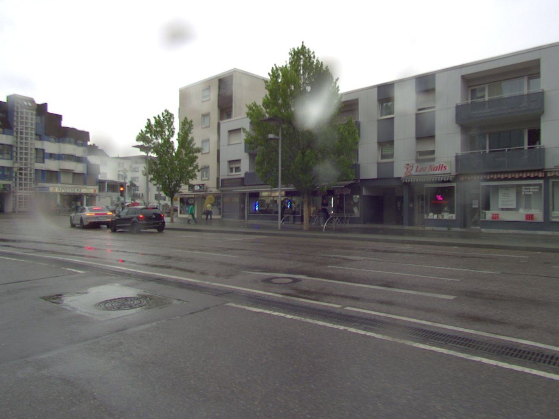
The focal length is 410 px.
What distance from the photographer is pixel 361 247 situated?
14641 mm

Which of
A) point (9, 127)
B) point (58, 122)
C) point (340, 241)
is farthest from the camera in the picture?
point (58, 122)

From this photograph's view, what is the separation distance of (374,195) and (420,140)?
5.35 m

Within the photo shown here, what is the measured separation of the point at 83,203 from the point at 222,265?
72.2m

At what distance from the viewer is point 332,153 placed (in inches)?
942

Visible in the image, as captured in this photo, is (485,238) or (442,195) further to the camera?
(442,195)

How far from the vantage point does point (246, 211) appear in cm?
3698

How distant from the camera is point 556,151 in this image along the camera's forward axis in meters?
19.8

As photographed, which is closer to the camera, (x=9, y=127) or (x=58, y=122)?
(x=9, y=127)

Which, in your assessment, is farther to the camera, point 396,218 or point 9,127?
point 9,127

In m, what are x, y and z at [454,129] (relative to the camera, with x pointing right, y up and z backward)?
(9.99, 4.44, -23.18)

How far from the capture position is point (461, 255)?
1189cm

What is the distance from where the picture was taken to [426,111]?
81.3ft

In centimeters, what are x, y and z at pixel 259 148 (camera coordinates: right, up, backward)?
(-112, 342, -2341)

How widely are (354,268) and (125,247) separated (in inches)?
386

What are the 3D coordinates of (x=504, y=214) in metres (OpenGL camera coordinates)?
(11.93, -0.24, -21.71)

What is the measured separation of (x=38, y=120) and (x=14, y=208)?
1490 cm

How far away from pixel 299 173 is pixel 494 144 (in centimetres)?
1411

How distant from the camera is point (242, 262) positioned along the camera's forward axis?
10936mm

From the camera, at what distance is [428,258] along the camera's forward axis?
11.3 m

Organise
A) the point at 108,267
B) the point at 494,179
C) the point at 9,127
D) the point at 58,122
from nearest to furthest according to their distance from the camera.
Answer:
the point at 108,267 < the point at 494,179 < the point at 9,127 < the point at 58,122

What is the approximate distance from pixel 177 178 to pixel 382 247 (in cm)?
2238

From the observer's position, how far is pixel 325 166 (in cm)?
2249
